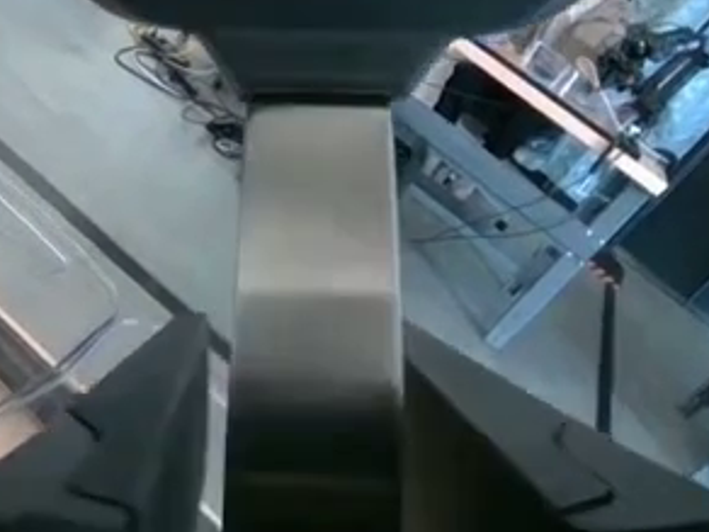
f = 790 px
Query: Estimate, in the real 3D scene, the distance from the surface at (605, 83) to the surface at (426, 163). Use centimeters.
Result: 70 cm
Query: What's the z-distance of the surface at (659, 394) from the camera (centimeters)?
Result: 375 cm
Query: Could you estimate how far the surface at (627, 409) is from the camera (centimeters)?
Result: 342 cm
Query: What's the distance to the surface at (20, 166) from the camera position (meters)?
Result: 2.18 m
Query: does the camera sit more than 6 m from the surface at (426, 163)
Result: nope
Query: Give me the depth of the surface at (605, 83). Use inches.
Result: 119 in
